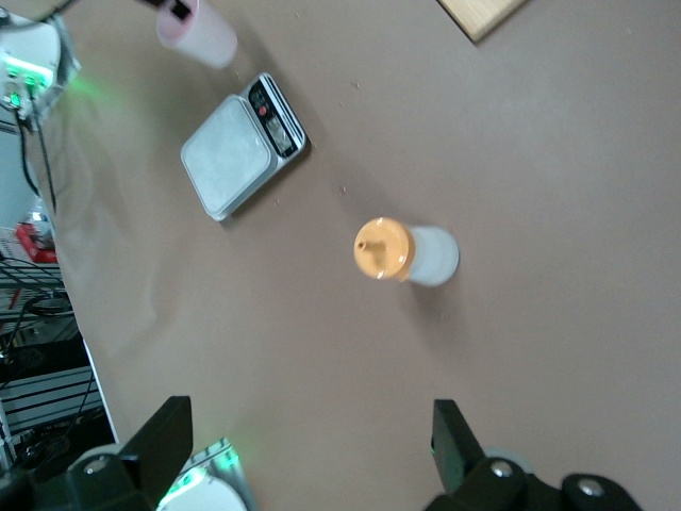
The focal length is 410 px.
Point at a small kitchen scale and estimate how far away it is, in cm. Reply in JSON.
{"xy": [249, 138], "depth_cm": 60.5}
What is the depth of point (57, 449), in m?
1.306
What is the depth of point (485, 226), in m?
0.480
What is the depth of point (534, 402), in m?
0.449
